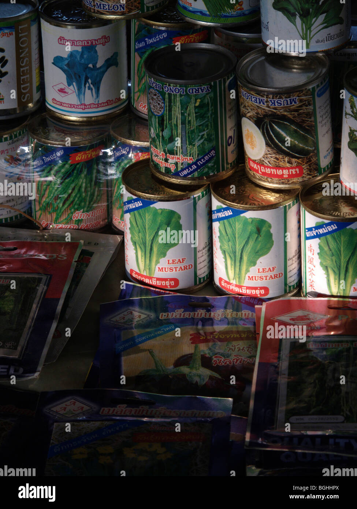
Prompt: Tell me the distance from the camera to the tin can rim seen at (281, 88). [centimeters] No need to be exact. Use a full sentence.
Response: The distance from the camera to the tin can rim seen at (281, 88) is 74 cm.

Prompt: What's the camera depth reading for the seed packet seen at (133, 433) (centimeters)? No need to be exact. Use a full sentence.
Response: The seed packet seen at (133, 433) appears at a camera distance of 70 cm.

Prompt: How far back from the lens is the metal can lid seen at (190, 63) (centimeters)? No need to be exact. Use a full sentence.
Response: From where the picture was taken, the metal can lid seen at (190, 63) is about 81 cm away.

